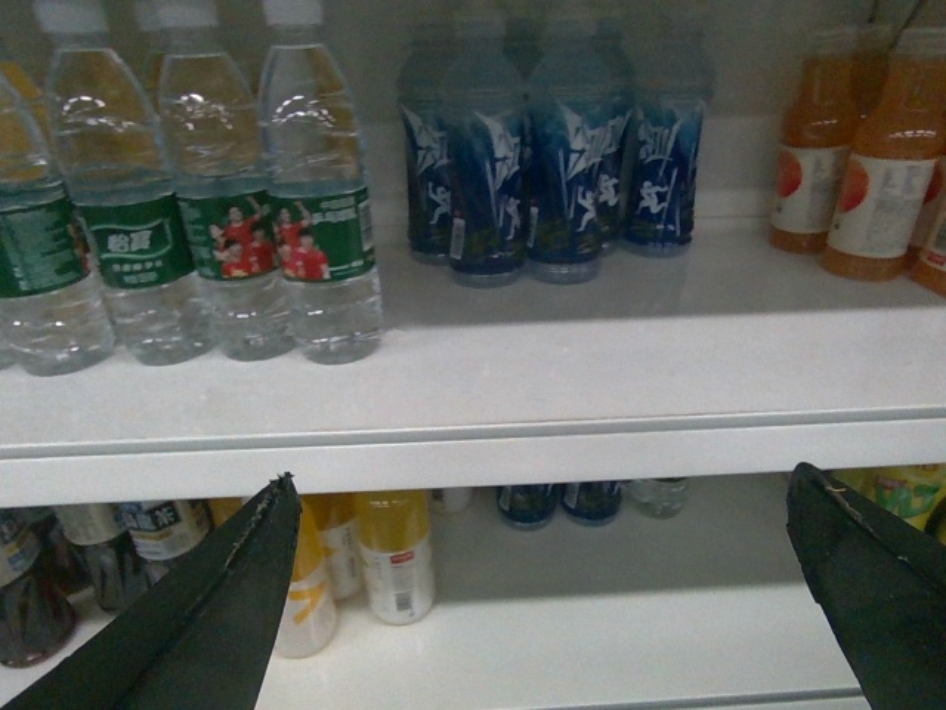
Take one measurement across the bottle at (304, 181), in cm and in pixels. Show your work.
Actual size ≈ 5.6 cm
Opposite edges: (270, 186), (364, 174)
Size in pixels = √((364 − 270)² + (186 − 174)²) = 95 px
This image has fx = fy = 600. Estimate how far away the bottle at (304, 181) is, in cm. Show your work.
Depth = focal length × actual size ÷ size in pixels = 600 × 5.6 ÷ 95 = 35.4 cm
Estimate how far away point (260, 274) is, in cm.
39.0
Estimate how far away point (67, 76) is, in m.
0.335
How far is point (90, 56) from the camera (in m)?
0.337
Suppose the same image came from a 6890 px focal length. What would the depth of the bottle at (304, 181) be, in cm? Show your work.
Depth = focal length × actual size ÷ size in pixels = 6890 × 5.6 ÷ 95 = 406.1 cm
